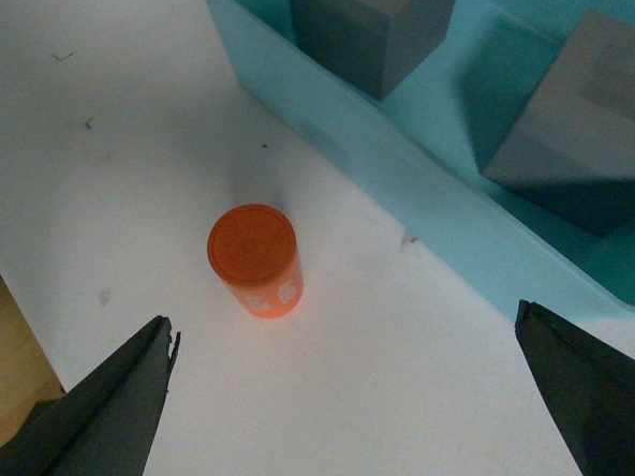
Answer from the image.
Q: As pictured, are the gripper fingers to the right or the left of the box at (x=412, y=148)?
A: left
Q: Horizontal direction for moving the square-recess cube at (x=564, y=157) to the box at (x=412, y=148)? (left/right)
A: left
